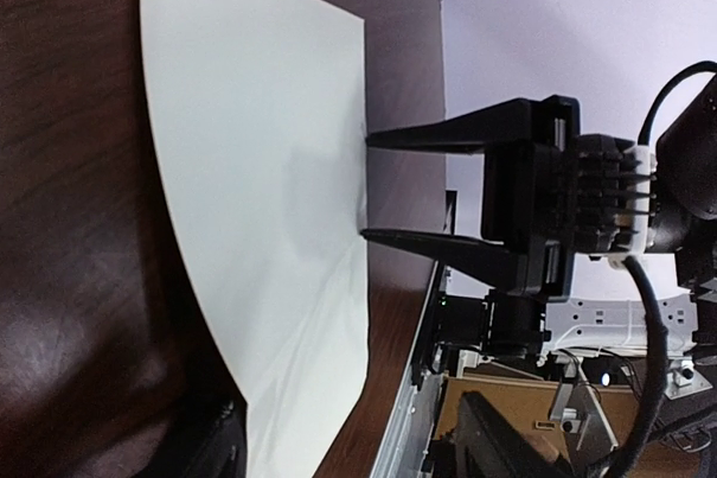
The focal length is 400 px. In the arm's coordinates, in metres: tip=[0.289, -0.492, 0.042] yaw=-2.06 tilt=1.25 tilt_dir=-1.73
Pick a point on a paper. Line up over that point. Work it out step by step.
Paper: at (255, 63)
Going straight down, the gripper lands at: (237, 382)
Error right in the image ≈ 0.011 m
Error up in the image ≈ 0.091 m
Image right, in the arm's axes = (cos(yaw), sin(yaw)) = (cos(-2.06), sin(-2.06)) = (-0.470, -0.883)
Image up, in the arm's axes = (-sin(yaw), cos(yaw)) = (0.883, -0.470)
Move = error right * image right + error up * image up = 0.011 * (-0.470, -0.883) + 0.091 * (0.883, -0.470) = (0.075, -0.052) m
Goal = tip + move = (0.289, -0.492) + (0.075, -0.052) = (0.364, -0.544) m
Distance to move = sqrt(0.075^2 + (-0.052)^2) = 0.091 m
Lined up already (within 0.02 m)? 0.091 >= 0.02, so no
